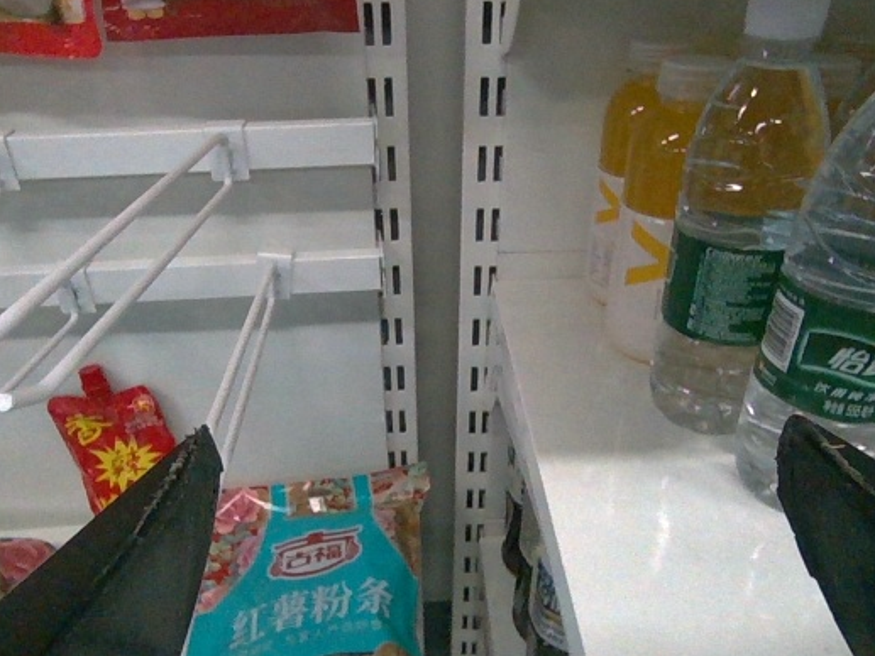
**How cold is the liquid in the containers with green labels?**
I can't tell its temperature from the photo.

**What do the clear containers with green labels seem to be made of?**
They seem to be made of clear plastic.

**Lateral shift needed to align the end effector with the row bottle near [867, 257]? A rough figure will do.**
Roughly 157 mm to the right.

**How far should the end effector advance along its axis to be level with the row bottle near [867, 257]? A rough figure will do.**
Approximately 159 mm.

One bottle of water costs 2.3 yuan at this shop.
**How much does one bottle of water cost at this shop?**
2.3 yuan

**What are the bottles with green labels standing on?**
They are standing on a white shelf.

